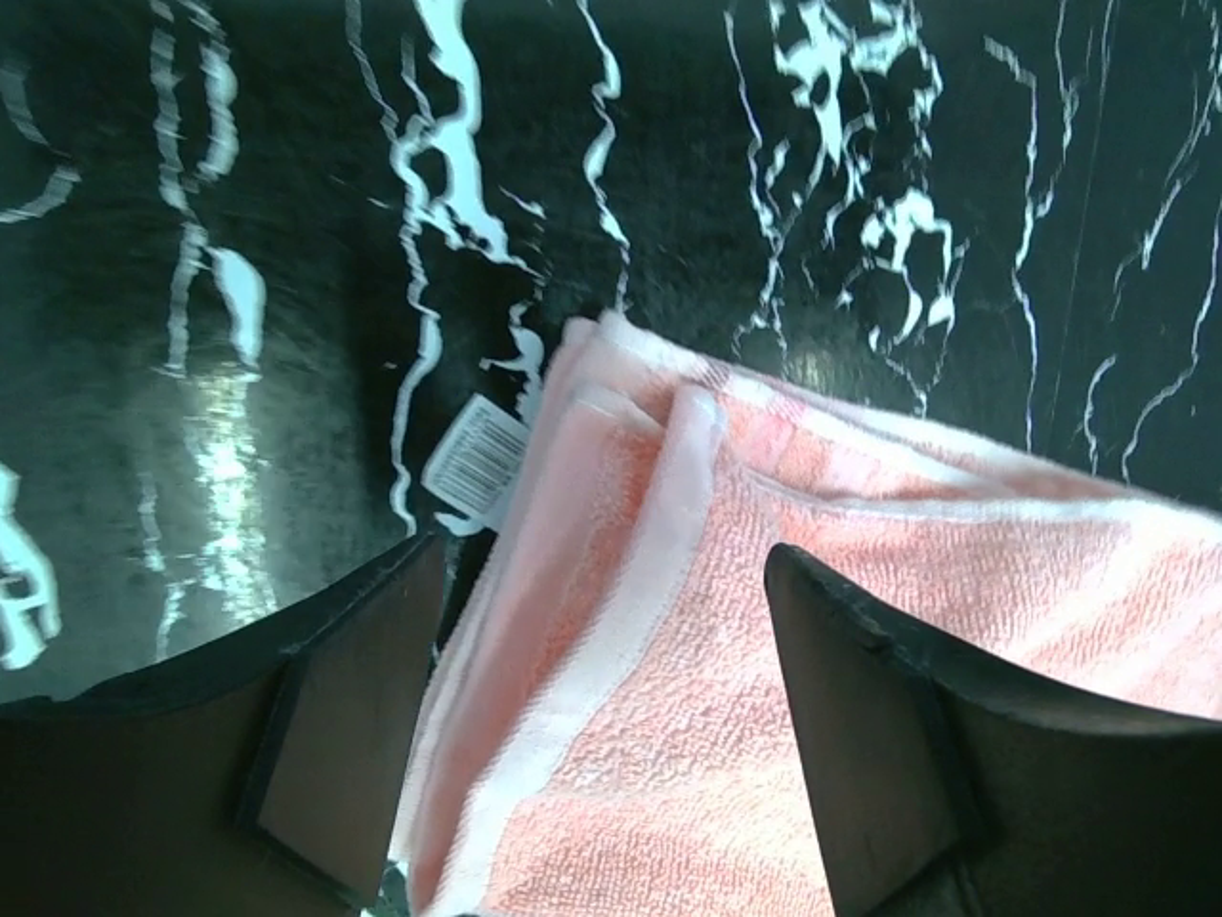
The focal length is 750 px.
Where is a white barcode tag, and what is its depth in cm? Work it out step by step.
Pixel: (472, 467)
Edge pixels: (454, 508), (513, 416)
Size in the image = √((513 − 454)² + (508 − 416)²) = 109 px
True size ≈ 2.9 cm
Distance = focal length × true size ÷ size in the image = 750 × 2.9 ÷ 109 = 20.0 cm
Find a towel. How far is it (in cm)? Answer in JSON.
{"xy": [604, 765], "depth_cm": 19.1}
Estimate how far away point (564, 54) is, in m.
0.181
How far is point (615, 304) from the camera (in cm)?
19.9
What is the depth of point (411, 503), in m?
0.197
